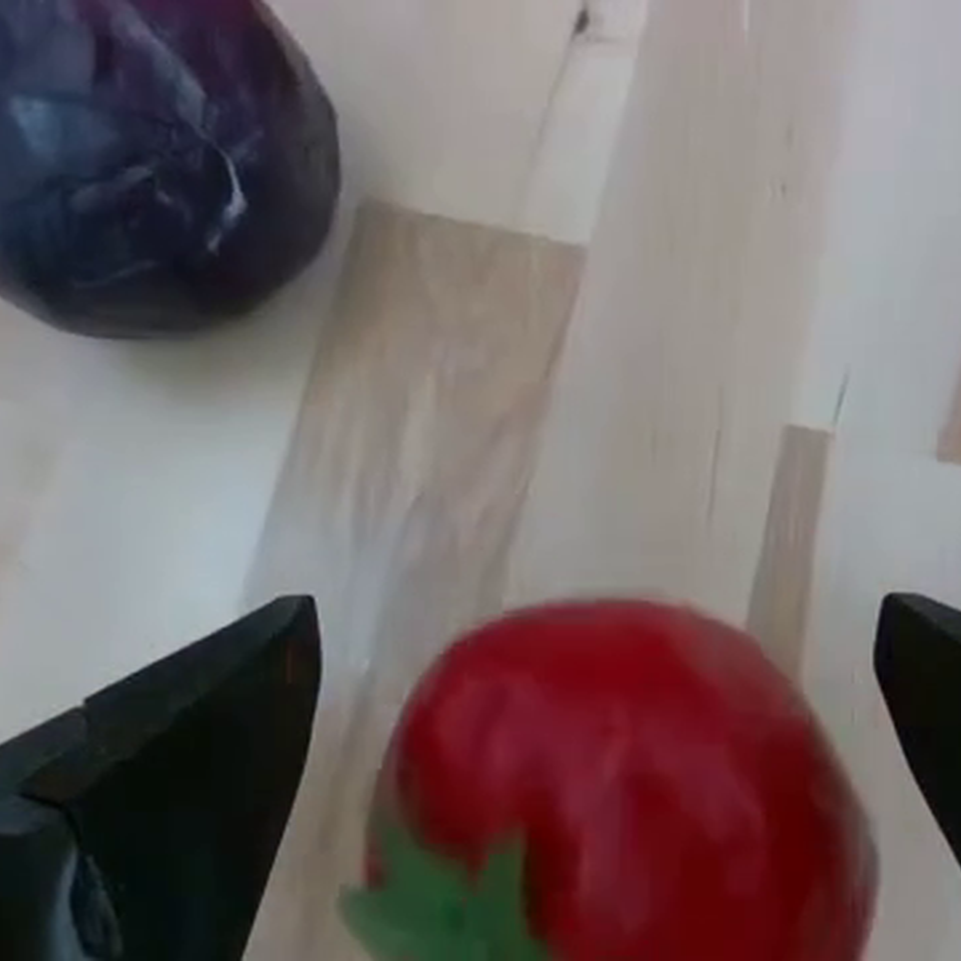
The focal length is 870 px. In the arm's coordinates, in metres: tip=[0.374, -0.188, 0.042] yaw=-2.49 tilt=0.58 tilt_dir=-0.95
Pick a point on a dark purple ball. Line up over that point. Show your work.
Dark purple ball: at (113, 161)
Spot straight below the gripper: (571, 655)
Offset right in the picture ≈ -0.067 m
Offset up in the picture ≈ 0.067 m
Picture right, in the arm's axes = (cos(yaw), sin(yaw)) = (cos(-2.49), sin(-2.49)) = (-0.795, -0.606)
Picture up, in the arm's axes = (-sin(yaw), cos(yaw)) = (0.606, -0.795)
Move = offset right * picture right + offset up * picture up = -0.067 * (-0.795, -0.606) + 0.067 * (0.606, -0.795) = (0.094, -0.013) m
Target = tip + move = (0.374, -0.188) + (0.094, -0.013) = (0.468, -0.201) m
Distance to move = sqrt(0.094^2 + (-0.013)^2) = 0.095 m
Lined up to begin with (within 0.02 m)? 0.095 >= 0.02, so no
